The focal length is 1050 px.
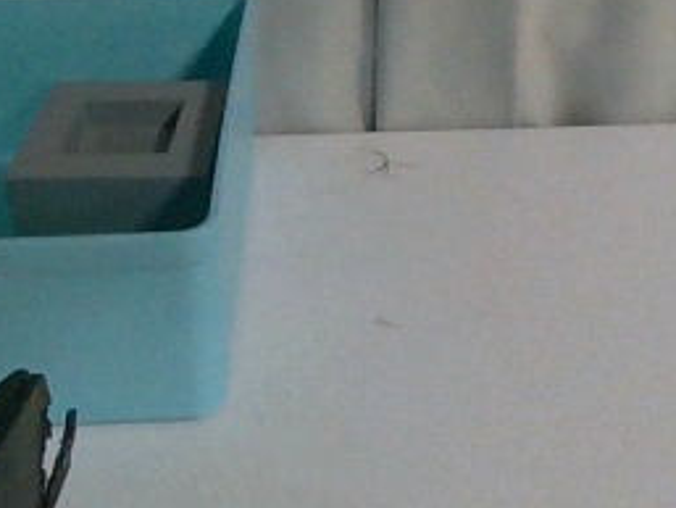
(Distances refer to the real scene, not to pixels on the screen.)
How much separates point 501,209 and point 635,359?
12.6 centimetres

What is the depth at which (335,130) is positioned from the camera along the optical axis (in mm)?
646

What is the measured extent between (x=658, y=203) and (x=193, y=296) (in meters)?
0.290

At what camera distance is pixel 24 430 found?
9.5 centimetres

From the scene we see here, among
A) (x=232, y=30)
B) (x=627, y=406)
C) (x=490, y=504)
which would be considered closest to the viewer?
(x=490, y=504)

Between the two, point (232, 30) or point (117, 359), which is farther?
point (232, 30)

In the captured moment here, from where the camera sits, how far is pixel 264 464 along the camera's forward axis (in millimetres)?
437

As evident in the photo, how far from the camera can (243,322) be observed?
0.507m

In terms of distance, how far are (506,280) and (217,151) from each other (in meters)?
0.159

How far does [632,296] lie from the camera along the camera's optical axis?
0.513 m

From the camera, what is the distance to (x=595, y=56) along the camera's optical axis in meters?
0.619

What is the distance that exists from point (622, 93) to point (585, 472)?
285 millimetres

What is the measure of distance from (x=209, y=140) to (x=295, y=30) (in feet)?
0.488

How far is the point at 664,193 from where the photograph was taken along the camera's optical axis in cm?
58.1

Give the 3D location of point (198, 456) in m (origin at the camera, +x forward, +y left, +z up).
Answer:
(0.440, 0.057, -0.082)

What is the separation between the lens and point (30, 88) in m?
0.596

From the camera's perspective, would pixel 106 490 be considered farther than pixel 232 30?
No

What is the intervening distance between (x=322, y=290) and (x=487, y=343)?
8.6 centimetres

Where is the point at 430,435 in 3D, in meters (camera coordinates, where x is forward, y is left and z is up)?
(0.447, -0.039, -0.075)

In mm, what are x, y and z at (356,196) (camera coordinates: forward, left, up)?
(585, -10, 33)

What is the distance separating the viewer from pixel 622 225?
560 millimetres

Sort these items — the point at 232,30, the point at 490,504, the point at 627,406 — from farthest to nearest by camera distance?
the point at 232,30 > the point at 627,406 > the point at 490,504
